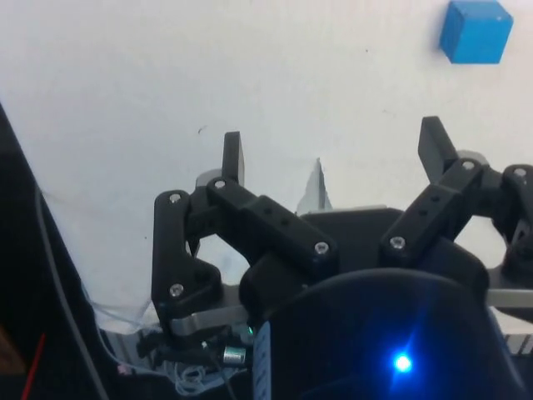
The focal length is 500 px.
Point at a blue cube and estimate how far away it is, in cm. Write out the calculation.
Location: (476, 31)
Edges: (440, 32), (510, 32)
Span in the image = 510 - 440 = 70 px
True span ~ 7.3 cm
Depth = focal length * true span / span in the image = 500 * 7.3 / 70 = 52.1 cm
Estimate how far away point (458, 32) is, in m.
0.511
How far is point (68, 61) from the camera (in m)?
0.567
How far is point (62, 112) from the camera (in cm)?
61.0
